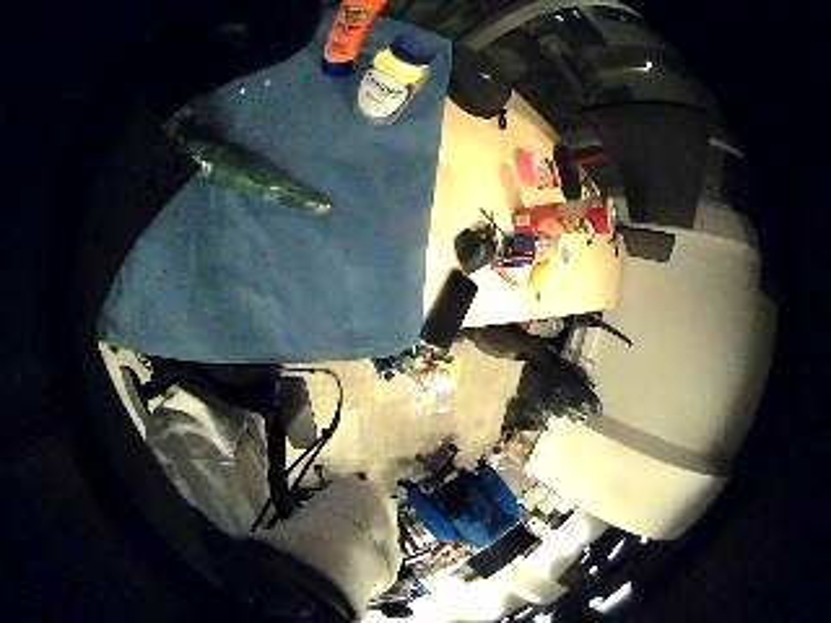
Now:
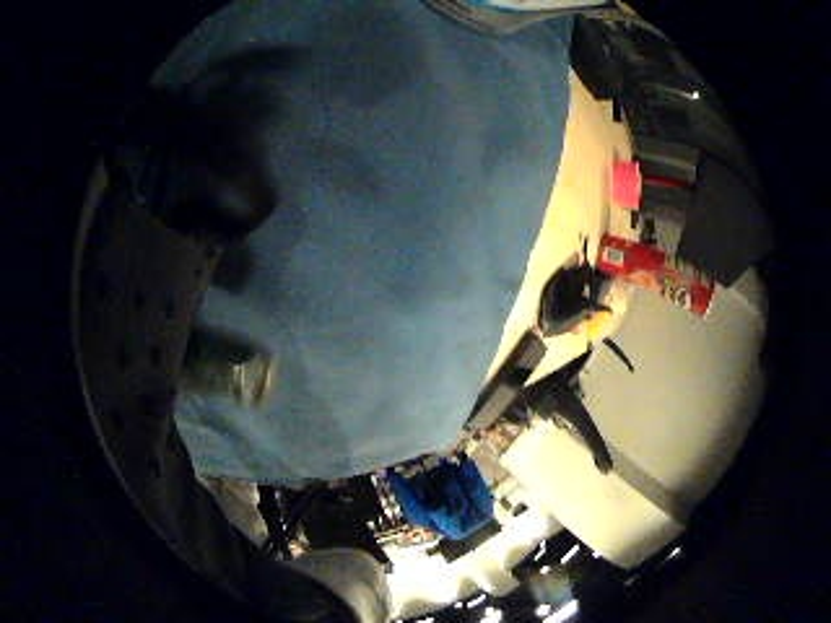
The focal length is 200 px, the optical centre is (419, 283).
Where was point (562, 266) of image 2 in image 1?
[469, 228]
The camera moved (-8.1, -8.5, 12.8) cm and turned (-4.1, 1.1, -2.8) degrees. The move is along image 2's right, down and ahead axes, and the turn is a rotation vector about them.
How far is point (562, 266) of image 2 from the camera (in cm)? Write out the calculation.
In image 1: (469, 228)
Lens distortion: too large to triangulate
Depth ≈ 18.5 cm
